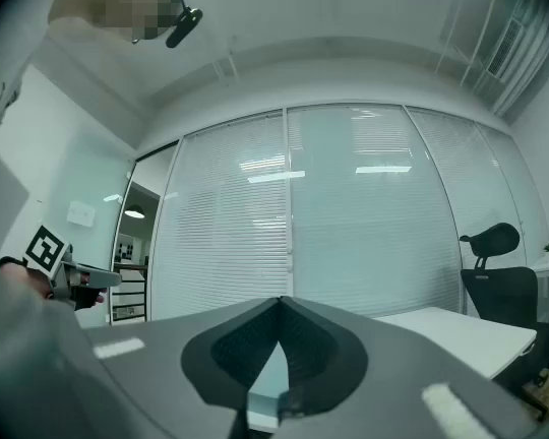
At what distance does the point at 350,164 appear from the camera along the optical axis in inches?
35.06

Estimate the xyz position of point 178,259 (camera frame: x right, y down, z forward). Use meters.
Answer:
(-0.690, 0.285, 0.983)

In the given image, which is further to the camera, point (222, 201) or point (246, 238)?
point (222, 201)

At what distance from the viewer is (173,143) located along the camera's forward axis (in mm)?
1440

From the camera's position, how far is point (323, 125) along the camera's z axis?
103.4 centimetres

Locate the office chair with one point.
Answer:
(497, 268)

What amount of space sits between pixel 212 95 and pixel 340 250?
2.179 m

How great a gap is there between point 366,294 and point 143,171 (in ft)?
9.280

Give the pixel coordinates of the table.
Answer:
(471, 335)

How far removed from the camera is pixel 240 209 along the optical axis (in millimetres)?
986

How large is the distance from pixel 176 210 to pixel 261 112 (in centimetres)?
111.3

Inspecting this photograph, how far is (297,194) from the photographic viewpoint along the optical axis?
91.6 cm

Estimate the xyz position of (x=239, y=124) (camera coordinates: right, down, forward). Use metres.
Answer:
(-0.327, -0.877, 1.275)

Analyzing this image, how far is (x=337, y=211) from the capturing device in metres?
0.826

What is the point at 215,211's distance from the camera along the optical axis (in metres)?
1.031

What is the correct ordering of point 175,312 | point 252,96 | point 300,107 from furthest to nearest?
point 252,96
point 300,107
point 175,312

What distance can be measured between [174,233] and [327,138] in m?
1.334

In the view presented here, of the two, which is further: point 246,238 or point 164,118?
point 164,118

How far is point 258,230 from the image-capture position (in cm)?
91.2
